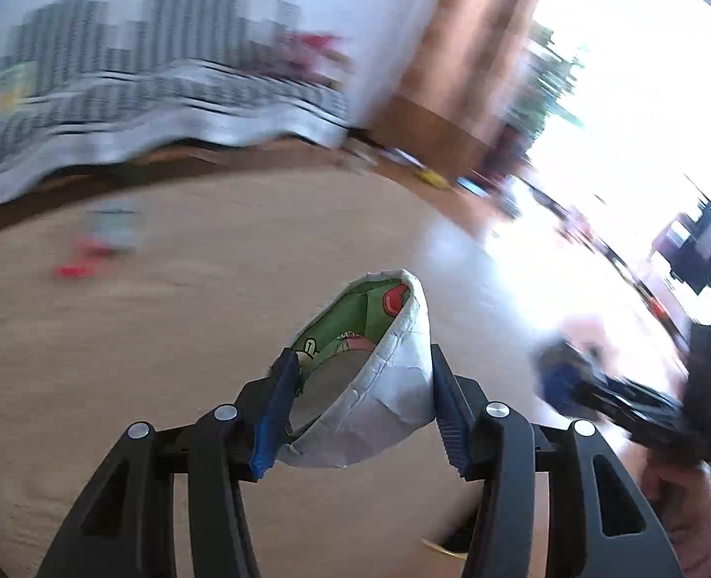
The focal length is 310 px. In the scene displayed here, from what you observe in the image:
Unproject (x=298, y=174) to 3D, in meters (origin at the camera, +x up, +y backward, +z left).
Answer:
(0.207, -0.522, 0.104)

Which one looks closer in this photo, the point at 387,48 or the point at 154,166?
the point at 154,166

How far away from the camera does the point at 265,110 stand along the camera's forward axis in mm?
864

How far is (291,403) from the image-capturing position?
10.1 centimetres

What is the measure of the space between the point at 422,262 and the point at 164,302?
0.337 m

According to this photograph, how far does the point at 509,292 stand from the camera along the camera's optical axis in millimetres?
457

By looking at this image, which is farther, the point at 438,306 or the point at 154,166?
the point at 154,166

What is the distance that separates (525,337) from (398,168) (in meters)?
1.884

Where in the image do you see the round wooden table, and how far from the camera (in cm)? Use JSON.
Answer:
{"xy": [133, 353], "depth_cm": 21.3}

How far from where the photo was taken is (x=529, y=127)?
2.119 metres

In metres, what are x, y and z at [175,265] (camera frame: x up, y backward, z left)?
(0.024, -0.296, 0.198)

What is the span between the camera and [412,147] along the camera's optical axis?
215.0cm

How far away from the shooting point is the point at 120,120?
57.2cm

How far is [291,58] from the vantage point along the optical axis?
38.90 inches

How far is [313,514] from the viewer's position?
17.6cm

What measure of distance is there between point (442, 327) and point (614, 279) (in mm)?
3202

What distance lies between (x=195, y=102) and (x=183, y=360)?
2.774ft

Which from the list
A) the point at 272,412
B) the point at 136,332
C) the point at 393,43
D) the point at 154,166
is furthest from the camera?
the point at 393,43
